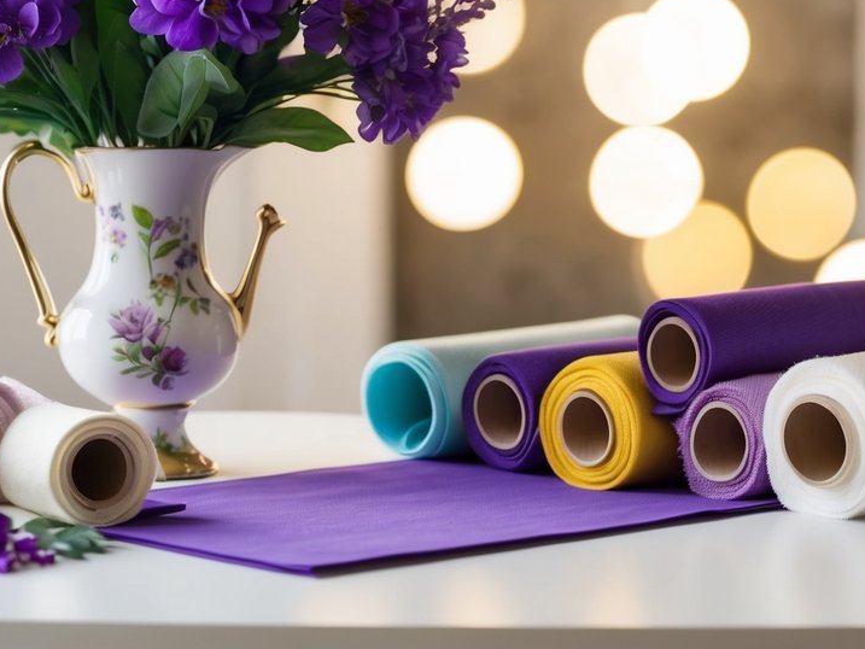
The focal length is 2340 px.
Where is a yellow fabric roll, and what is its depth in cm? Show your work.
Position in the image: (607, 427)
Edge pixels: (559, 374), (658, 481)
Size in the image = sqrt((658 - 559)**2 + (481 - 374)**2) = 146 px
Real size ~ 8.4 cm
Distance = focal length * real size / size in the image = 2340 * 8.4 / 146 = 134.6 cm
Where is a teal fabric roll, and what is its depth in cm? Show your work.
Position in the image: (444, 373)
Edge pixels: (368, 416), (625, 314)
Size in the image = sqrt((625 - 368)**2 + (416 - 314)**2) = 277 px
Real size ~ 17.6 cm
Distance = focal length * real size / size in the image = 2340 * 17.6 / 277 = 148.7 cm
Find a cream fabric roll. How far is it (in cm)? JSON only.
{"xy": [861, 426], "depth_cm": 125.0}
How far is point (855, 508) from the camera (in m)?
1.257
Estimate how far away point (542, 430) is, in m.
1.380
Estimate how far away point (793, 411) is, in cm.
128.6
